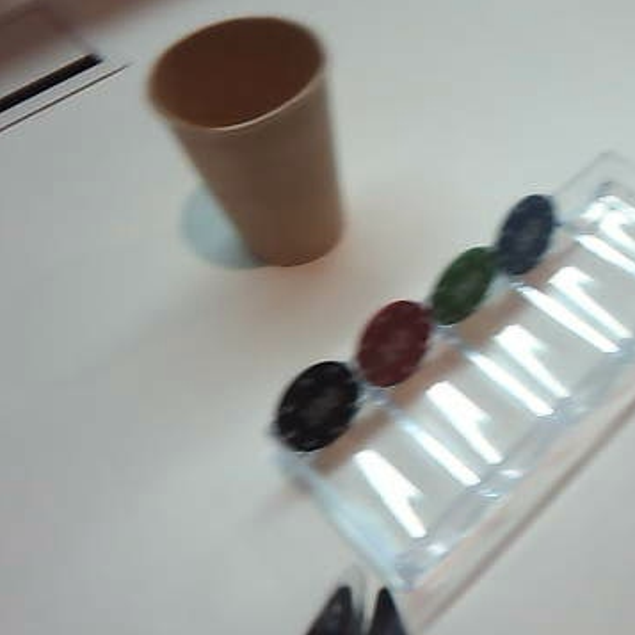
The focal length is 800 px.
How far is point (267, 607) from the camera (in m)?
0.281
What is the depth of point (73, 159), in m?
0.442
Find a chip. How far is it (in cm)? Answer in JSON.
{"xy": [319, 404], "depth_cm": 30.3}
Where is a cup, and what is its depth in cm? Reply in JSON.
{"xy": [255, 136], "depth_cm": 30.9}
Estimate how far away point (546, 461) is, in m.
0.306
